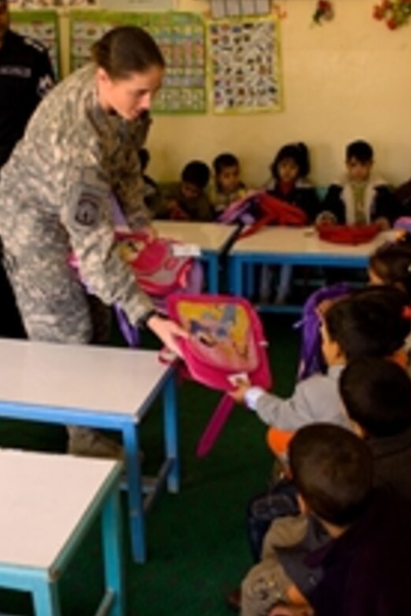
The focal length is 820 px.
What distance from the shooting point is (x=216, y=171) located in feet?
14.9

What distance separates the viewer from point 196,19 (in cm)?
446

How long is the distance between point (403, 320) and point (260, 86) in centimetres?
255

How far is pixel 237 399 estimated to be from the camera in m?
2.22

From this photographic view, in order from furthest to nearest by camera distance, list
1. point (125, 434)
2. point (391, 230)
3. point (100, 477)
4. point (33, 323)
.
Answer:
point (391, 230) → point (33, 323) → point (125, 434) → point (100, 477)

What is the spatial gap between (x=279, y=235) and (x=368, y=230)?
0.44 metres

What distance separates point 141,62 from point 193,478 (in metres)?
1.46

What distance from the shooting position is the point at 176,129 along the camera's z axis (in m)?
4.72

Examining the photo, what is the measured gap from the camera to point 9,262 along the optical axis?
2.63 metres

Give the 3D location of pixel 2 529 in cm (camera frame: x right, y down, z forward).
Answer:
(-42, 46, 168)

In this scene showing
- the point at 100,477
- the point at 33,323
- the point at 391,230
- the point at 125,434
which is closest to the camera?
the point at 100,477

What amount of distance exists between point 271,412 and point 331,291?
637mm

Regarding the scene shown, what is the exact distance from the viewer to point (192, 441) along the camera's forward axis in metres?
3.11

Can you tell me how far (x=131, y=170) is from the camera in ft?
8.72

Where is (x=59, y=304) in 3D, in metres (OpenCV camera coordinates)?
(-0.46, -0.01, 2.58)

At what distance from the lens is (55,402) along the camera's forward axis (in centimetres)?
224

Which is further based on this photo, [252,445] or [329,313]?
[252,445]

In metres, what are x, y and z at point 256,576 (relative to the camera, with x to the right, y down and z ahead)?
(0.11, 0.61, 1.85)

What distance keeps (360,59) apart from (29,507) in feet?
11.0

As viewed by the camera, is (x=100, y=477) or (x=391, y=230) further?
(x=391, y=230)

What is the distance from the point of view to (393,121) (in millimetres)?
4438

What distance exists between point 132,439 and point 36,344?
595 millimetres

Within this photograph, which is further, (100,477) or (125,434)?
(125,434)
